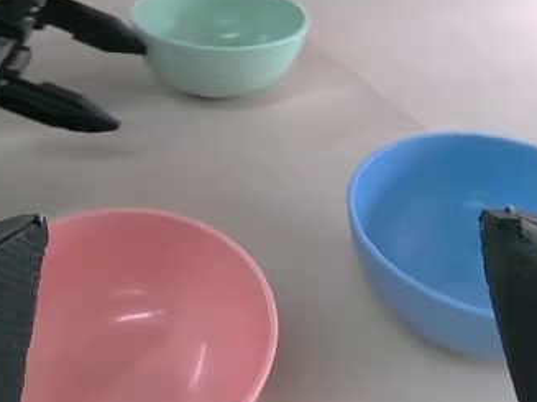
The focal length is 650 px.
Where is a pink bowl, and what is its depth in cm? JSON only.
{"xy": [156, 328], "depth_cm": 30.4}
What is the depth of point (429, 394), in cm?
27.6
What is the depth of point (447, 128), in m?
0.453
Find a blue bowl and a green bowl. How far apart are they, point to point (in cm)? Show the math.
Blue bowl: at (419, 192), depth ≈ 35.0 cm
Green bowl: at (207, 25), depth ≈ 54.9 cm
Difference in the image plane ≈ 17.5 cm
Depth difference = 54.9 - 35.0 = 19.9 cm
Distance = √(difference in the image plane² + depth difference²) = √(17.5² + 19.9²) = 26.5 cm
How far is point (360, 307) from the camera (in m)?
0.319
